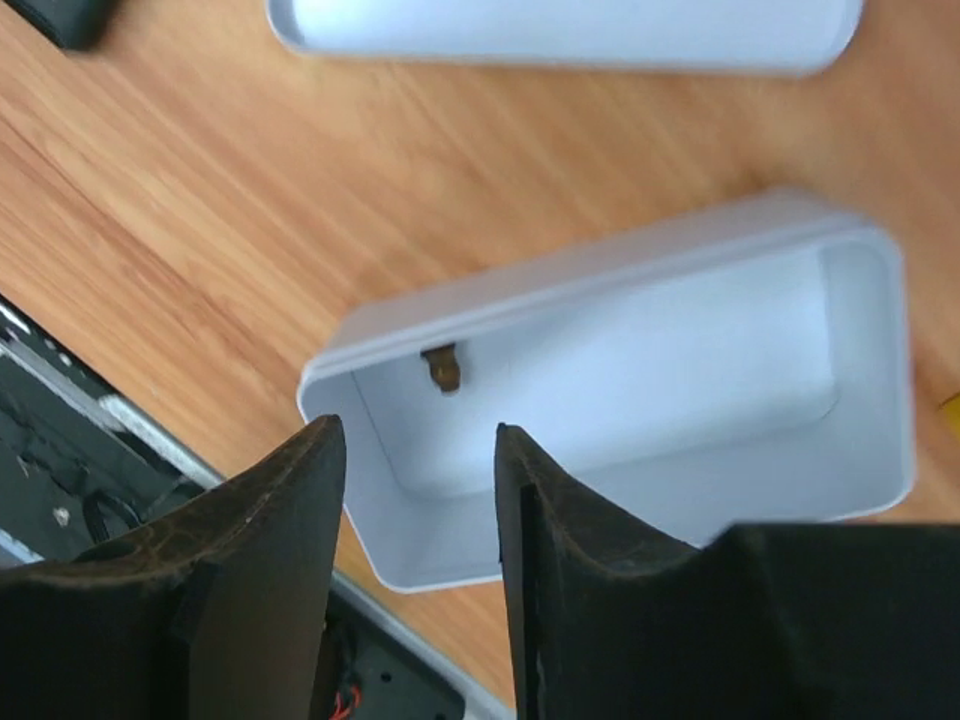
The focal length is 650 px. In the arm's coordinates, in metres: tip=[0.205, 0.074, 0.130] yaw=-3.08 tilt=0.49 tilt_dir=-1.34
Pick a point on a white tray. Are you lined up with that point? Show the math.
White tray: pixel (759, 36)
Where the gripper would land: (445, 329)
Error right in the image ≈ 0.101 m
Error up in the image ≈ 0.090 m
Image right, in the arm's axes = (cos(yaw), sin(yaw)) = (cos(-3.08), sin(-3.08)) = (-0.998, -0.062)
Image up, in the arm's axes = (-sin(yaw), cos(yaw)) = (0.062, -0.998)
Move = error right × image right + error up × image up = 0.101 × (-0.998, -0.062) + 0.090 × (0.062, -0.998) = (-0.095, -0.096) m
Target = tip + move = (0.205, 0.074) + (-0.095, -0.096) = (0.110, -0.022) m
Distance to move = √((-0.095)² + (-0.096)²) = 0.135 m
Lined up (within 0.02 m)? 0.135 ≥ 0.02, so no
